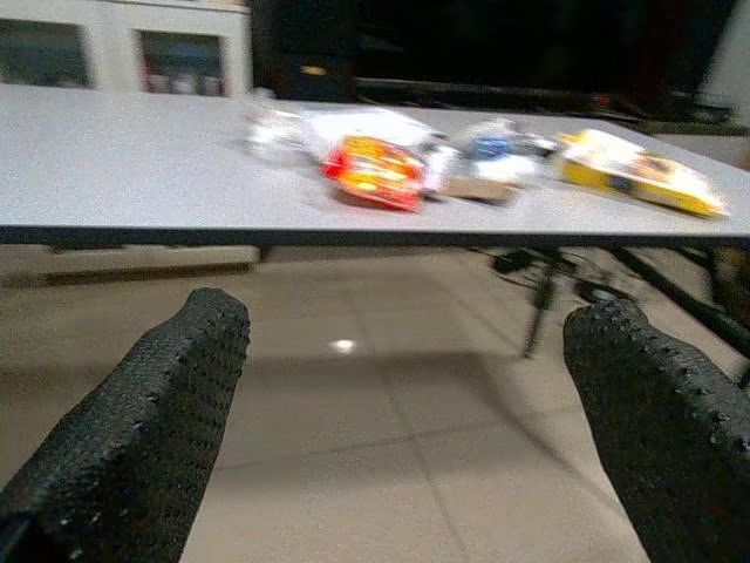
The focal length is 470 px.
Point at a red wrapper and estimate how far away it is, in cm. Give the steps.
Position in the image: (375, 171)
Opposite edges: (326, 156), (422, 184)
Size in pixels = √((422 - 326)² + (184 - 156)²) = 100 px
True size ≈ 10.9 cm
Distance = focal length × true size / size in pixels = 470 × 10.9 / 100 = 51.2 cm
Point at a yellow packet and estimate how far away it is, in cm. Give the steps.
Position in the image: (638, 174)
Opposite edges: (636, 198), (648, 151)
Size in pixels = √((648 - 636)² + (198 - 151)²) = 49 px
True size ≈ 6.0 cm
Distance = focal length × true size / size in pixels = 470 × 6.0 / 49 = 57.6 cm
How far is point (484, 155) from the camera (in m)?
0.623
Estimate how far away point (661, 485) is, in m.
0.071
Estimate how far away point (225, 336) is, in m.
0.088
